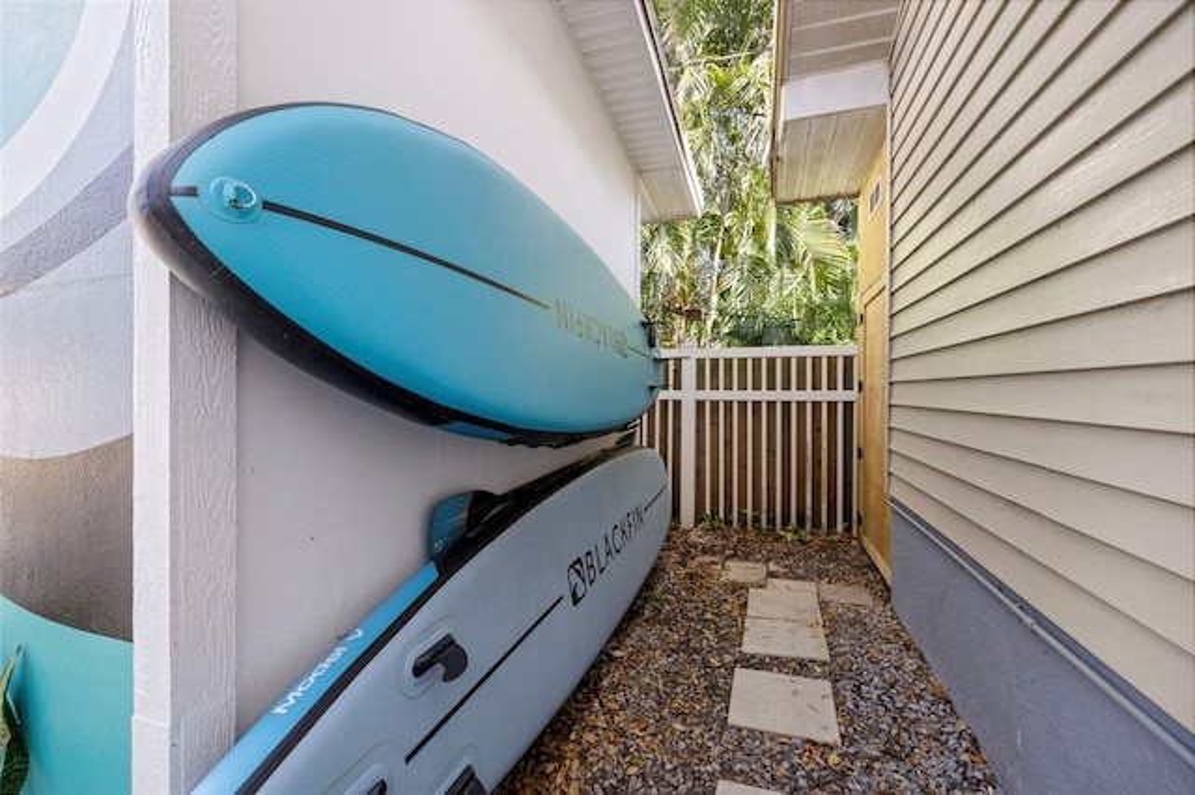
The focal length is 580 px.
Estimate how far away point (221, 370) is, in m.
1.383
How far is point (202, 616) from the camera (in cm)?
133.7
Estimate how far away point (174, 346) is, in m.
1.317
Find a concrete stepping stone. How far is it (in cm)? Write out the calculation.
Pixel: (785, 706)
Edges: (731, 691), (837, 721)
Size in pixels = sqrt((837 - 731)**2 + (721 - 691)**2) = 110 px
Physical size ~ 46.9 cm
Depth = focal length * physical size / size in pixels = 580 * 46.9 / 110 = 247.3 cm
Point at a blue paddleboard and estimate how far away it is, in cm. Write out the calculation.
Pixel: (402, 273)
Edges: (159, 157), (656, 392)
Size in pixels = sqrt((656 - 159)**2 + (392 - 157)**2) = 550 px
Physical size ~ 144.2 cm
Depth = focal length * physical size / size in pixels = 580 * 144.2 / 550 = 152.1 cm
